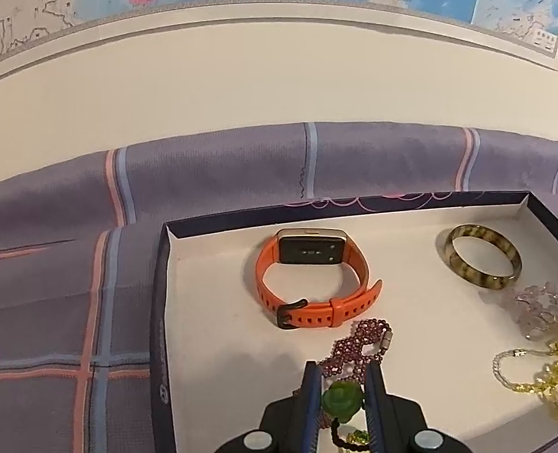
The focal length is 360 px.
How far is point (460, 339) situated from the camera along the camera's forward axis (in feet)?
0.576

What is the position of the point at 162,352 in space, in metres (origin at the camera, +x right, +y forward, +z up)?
(-0.056, 0.151, -0.056)

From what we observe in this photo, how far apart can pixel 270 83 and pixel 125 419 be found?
26.1 cm

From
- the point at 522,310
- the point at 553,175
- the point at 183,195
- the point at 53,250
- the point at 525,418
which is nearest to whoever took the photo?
the point at 525,418

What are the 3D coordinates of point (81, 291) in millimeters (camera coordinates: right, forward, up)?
(-132, 206, -37)

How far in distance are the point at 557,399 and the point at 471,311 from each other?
0.079 m

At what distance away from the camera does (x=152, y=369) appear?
139 mm

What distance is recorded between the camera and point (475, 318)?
187 mm

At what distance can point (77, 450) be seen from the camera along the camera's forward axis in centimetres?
12.6

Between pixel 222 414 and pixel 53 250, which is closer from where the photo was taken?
pixel 222 414

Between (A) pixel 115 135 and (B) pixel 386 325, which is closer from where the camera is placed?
(B) pixel 386 325

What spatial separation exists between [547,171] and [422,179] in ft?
0.643

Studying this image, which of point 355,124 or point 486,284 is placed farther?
point 355,124

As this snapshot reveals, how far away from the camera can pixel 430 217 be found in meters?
0.251

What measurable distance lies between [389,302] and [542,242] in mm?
166

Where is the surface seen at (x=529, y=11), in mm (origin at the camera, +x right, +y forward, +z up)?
(238, 249, 241)

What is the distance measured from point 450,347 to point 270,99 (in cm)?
23.6

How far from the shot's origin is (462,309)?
0.193m

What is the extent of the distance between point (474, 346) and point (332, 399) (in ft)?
0.365

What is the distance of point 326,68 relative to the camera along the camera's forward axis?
281 millimetres

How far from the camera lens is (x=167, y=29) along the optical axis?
0.781ft

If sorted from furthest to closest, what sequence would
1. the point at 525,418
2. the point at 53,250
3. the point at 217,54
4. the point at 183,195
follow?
the point at 183,195 > the point at 217,54 > the point at 53,250 > the point at 525,418

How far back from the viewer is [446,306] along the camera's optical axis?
7.69 inches
